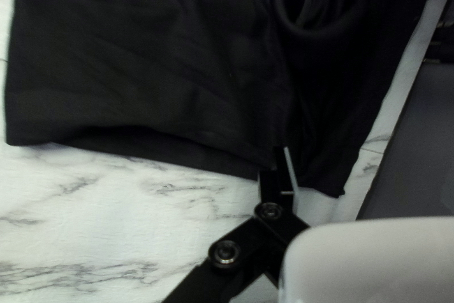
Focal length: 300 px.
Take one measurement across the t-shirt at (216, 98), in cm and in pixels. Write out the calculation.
Actual size ≈ 36.6 cm
Edges: (4, 98), (382, 98)
Size in pixels = 382 - 4 = 378 px
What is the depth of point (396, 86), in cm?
36.2
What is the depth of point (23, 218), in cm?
25.4
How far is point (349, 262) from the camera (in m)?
0.069
